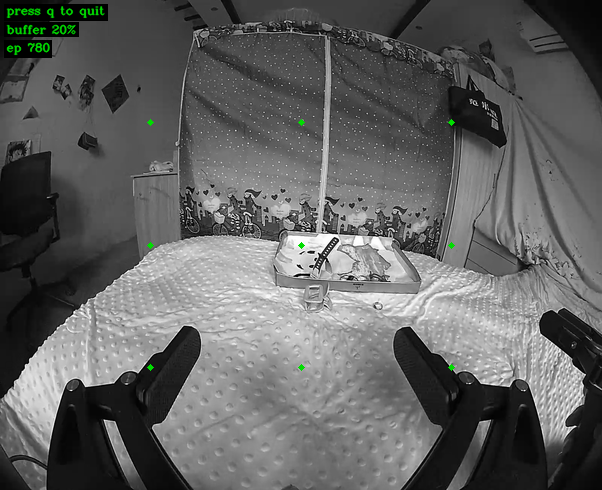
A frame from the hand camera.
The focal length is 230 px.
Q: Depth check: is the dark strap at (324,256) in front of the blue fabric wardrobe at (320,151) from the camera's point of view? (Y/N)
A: Y
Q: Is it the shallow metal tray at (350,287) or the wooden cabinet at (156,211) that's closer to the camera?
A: shallow metal tray
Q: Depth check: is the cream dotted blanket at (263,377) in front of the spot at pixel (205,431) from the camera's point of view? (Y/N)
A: N
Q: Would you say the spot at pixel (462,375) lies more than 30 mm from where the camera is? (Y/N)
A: Y
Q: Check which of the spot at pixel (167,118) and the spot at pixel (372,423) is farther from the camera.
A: spot at pixel (167,118)
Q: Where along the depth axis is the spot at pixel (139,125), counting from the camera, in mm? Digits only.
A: 1776
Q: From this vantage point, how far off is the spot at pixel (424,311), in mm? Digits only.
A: 450
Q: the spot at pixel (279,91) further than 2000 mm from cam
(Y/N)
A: N
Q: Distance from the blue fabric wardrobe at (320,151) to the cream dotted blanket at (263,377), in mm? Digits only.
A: 1029
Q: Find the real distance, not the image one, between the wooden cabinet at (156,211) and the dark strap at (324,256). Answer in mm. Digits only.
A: 1352
